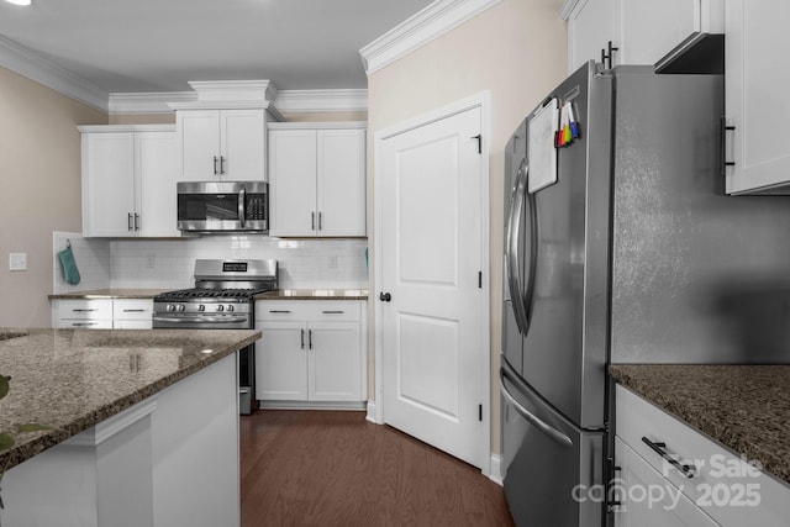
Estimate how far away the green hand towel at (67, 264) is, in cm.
375.0
